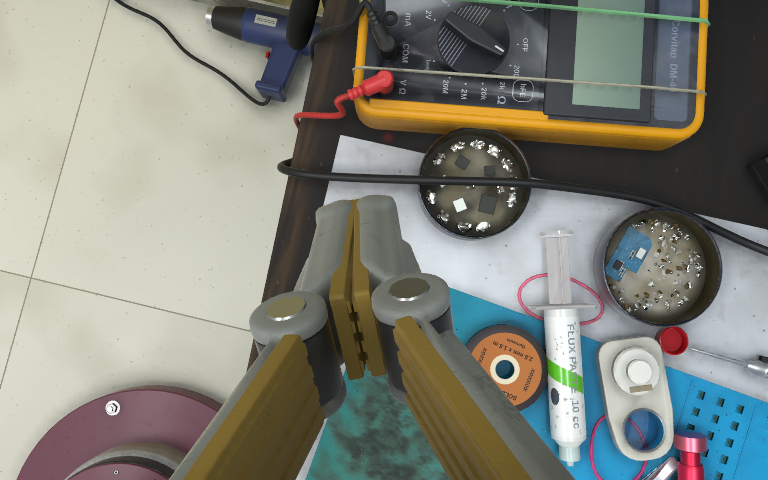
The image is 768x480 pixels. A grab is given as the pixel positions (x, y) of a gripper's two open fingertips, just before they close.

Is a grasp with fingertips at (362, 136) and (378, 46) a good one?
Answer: No

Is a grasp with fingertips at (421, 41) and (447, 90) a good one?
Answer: No

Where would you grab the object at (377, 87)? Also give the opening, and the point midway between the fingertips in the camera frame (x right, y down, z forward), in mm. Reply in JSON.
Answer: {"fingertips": [[353, 68], [376, 120]], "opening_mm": 31, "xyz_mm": [-10, -77, 305]}

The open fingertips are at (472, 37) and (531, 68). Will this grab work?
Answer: No

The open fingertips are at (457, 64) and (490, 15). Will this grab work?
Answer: Yes

